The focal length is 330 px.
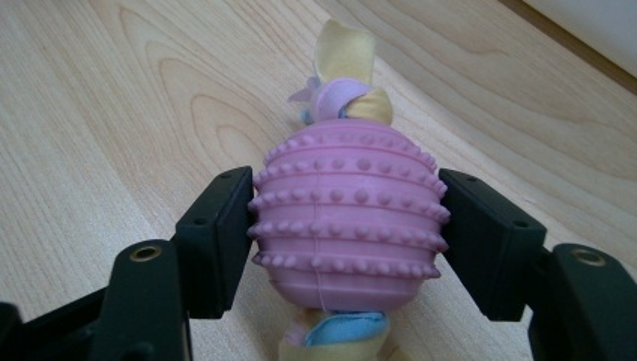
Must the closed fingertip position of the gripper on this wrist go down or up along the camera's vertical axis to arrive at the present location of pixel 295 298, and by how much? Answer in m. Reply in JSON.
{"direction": "down", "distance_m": 0.019}

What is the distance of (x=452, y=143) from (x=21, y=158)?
187 mm

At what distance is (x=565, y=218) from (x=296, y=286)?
0.117m

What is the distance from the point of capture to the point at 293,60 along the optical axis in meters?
0.159

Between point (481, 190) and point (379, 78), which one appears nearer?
point (481, 190)

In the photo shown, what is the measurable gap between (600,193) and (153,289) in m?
0.160

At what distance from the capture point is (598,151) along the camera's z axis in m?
0.137

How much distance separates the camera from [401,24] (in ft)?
0.544

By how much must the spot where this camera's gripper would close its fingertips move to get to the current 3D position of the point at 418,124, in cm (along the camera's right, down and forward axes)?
(3.5, -3.1, 3.1)

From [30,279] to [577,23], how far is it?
0.817ft

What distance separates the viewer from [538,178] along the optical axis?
0.435 ft

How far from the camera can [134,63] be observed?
161 mm

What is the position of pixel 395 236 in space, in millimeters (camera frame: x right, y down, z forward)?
(16, 11, 66)

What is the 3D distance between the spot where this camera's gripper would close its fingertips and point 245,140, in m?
0.056

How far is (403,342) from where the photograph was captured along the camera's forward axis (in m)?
0.111

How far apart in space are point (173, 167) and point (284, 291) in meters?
0.091

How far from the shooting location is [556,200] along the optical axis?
12.9 centimetres

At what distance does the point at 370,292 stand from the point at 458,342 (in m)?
0.067

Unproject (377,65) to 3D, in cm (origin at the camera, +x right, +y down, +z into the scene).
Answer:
(2.9, -5.5, 15.6)

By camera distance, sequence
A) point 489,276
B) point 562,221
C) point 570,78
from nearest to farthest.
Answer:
point 489,276, point 562,221, point 570,78

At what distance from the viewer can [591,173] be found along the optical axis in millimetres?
133

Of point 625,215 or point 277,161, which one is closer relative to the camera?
point 277,161

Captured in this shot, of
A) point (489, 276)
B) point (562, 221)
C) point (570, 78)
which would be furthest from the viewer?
point (570, 78)

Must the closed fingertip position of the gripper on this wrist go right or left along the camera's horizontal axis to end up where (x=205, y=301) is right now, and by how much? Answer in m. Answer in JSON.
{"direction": "left", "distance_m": 0.034}

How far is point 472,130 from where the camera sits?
142 mm

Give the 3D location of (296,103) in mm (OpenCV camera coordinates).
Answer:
(-10, -35, 149)
